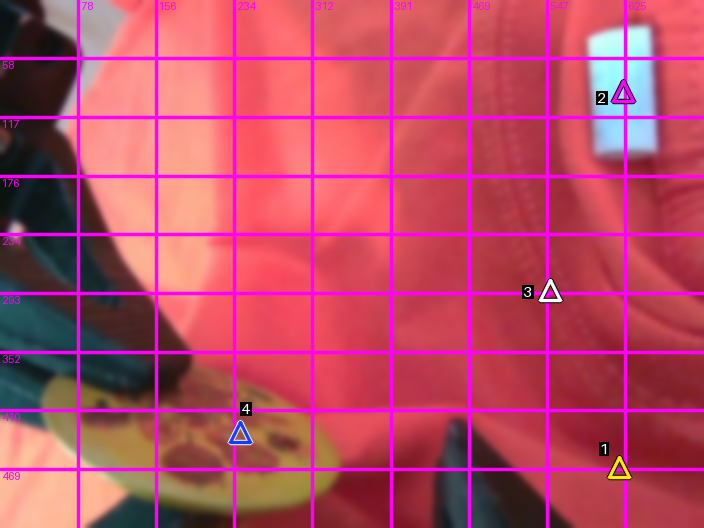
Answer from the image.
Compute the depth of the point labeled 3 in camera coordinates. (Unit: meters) 0.113 meters
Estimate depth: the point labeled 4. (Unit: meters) 0.082 meters
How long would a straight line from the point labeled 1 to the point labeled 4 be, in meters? 0.072 meters
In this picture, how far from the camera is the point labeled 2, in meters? 0.105 meters
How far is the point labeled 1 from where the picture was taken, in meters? 0.101 meters
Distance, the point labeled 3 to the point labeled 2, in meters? 0.043 meters
